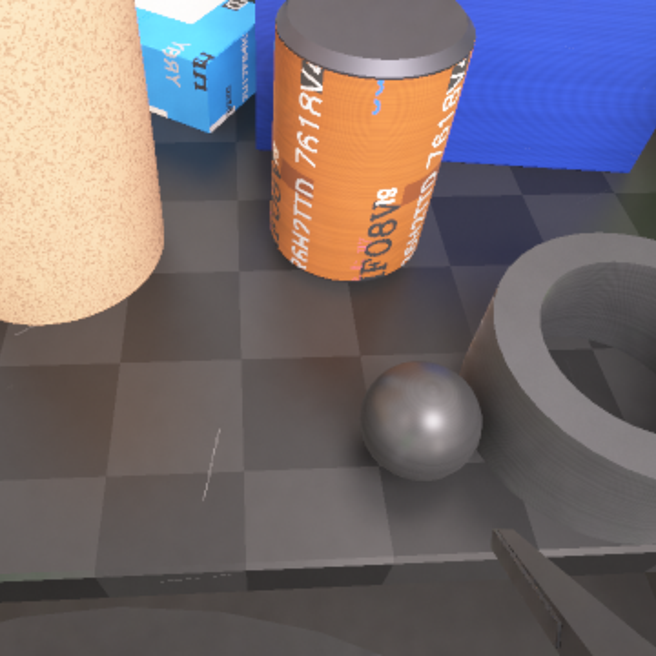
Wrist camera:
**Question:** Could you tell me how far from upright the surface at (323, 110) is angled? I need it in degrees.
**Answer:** 0

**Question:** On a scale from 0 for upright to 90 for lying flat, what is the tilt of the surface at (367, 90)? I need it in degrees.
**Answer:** 0

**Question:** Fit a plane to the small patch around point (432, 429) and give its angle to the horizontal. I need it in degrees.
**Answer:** 38

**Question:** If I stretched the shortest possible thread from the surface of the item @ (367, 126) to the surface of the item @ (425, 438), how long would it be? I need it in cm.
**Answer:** 6.2

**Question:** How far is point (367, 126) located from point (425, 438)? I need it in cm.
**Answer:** 11.1

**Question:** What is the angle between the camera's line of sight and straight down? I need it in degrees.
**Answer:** 38

